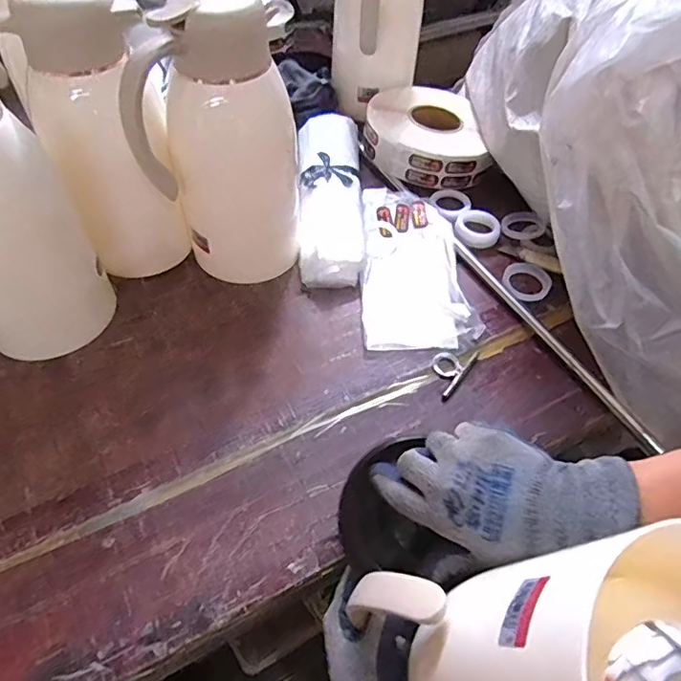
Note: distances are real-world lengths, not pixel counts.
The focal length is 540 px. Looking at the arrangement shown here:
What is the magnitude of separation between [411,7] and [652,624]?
2.689 feet

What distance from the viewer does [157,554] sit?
442 mm

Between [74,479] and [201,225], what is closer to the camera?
[74,479]

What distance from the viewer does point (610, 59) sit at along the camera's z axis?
46.6cm

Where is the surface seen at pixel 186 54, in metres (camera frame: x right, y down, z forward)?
(-0.134, -0.248, 0.465)

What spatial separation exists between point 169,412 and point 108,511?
0.105 meters

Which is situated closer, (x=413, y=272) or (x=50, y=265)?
(x=50, y=265)

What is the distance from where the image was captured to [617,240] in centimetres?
48.5

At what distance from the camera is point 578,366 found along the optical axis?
574mm

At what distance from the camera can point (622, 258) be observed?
48.2 cm

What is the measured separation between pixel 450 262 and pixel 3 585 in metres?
0.546

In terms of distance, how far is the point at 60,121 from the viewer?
513 millimetres

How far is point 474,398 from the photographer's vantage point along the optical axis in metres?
0.553

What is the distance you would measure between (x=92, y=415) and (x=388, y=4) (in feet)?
2.243

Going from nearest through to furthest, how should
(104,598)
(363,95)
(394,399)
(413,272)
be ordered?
(104,598) < (394,399) < (413,272) < (363,95)

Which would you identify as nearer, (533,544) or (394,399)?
(533,544)

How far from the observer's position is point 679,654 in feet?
0.811

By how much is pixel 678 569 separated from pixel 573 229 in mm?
317

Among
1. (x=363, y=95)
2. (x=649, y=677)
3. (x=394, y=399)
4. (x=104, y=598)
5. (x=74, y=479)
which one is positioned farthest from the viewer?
(x=363, y=95)

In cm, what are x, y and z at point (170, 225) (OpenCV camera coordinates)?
(-19.5, -13.2, 61.4)

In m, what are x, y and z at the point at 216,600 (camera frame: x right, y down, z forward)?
(-0.098, 0.205, 0.422)

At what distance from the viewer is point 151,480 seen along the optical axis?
1.576ft

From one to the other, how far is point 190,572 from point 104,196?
0.388 metres
